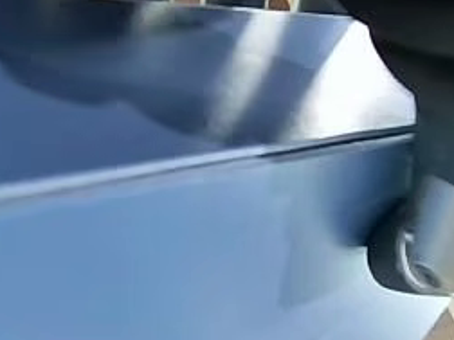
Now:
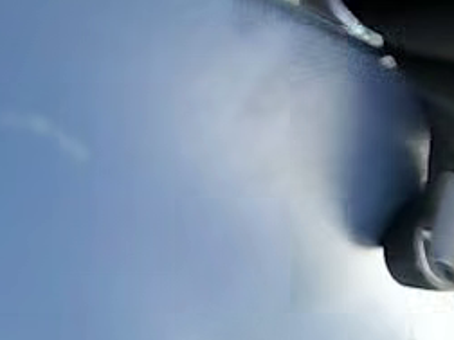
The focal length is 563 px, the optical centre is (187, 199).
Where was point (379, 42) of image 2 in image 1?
on the gripper
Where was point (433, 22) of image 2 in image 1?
on the gripper
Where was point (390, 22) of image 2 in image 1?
on the gripper
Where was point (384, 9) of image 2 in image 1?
on the gripper
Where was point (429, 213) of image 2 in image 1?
on the gripper
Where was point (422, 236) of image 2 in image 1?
on the gripper
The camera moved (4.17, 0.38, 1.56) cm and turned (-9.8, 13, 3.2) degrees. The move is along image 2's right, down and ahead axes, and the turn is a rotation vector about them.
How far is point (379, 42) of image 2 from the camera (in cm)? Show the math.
In image 1: it moves with the camera, so can't triangulate
Depth by eye ≈ 8.6 cm
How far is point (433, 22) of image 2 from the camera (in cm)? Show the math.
In image 1: it moves with the camera, so can't triangulate
Depth by eye ≈ 6.7 cm
